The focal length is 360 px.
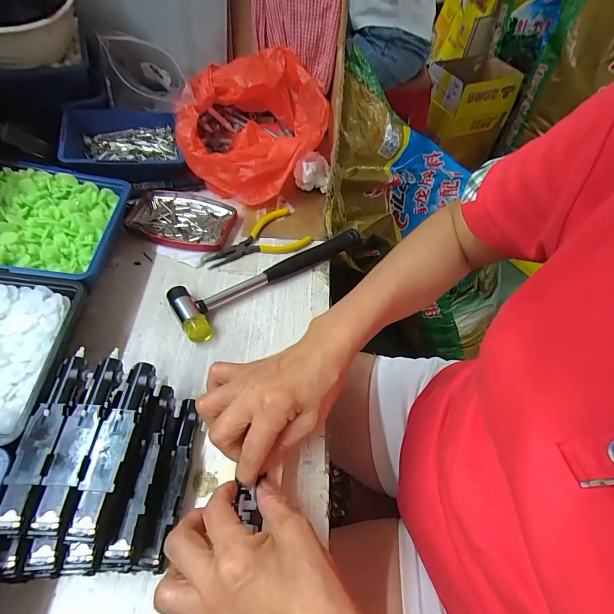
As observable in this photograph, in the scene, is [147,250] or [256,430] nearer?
[256,430]

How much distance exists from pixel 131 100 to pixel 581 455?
63.3 cm

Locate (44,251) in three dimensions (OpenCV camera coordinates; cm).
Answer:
(-25.1, -5.3, 34.1)

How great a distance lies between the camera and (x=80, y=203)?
0.38 metres

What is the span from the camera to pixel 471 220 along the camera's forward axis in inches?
11.49

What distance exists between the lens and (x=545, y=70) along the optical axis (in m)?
1.26

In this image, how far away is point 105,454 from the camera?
243mm

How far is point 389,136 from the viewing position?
0.80m

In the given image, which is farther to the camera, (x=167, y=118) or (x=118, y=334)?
(x=167, y=118)

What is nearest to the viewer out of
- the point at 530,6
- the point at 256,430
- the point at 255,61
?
the point at 256,430

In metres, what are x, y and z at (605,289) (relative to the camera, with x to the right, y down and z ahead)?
(0.157, -0.009, 0.187)

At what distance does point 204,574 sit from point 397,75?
126.2 centimetres

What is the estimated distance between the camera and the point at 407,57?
40.99 inches

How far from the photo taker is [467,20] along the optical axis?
65.36 inches

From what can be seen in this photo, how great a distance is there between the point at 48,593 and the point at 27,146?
44.1 centimetres

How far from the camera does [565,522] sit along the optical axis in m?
0.18

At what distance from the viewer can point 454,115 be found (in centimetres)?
141.7

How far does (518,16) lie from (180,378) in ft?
6.05

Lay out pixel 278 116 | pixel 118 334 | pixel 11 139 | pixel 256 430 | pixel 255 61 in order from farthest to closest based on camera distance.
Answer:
pixel 278 116 → pixel 255 61 → pixel 11 139 → pixel 118 334 → pixel 256 430

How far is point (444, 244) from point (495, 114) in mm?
1518

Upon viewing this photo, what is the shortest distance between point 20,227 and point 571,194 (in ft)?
1.50

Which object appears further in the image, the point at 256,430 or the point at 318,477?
the point at 318,477

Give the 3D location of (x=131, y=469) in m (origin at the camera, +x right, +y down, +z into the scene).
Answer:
(-0.128, 0.119, 0.260)
